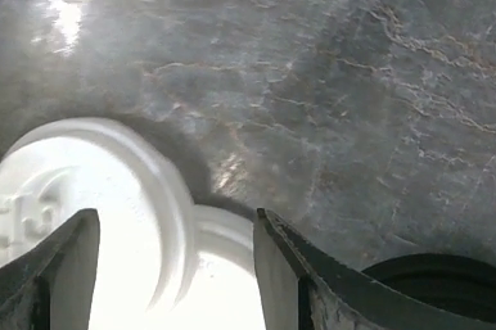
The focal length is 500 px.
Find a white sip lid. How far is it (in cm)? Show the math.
Position in the image: (72, 165)
Endpoints: (2, 162), (184, 289)
Apparent size = √((184 − 2)² + (289 − 162)²) = 222 px
Actual size ≈ 8.2 cm
Depth = focal length × actual size / apparent size = 500 × 8.2 / 222 = 18.5 cm
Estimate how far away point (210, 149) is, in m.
0.193
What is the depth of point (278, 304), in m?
0.115
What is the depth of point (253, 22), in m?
0.173
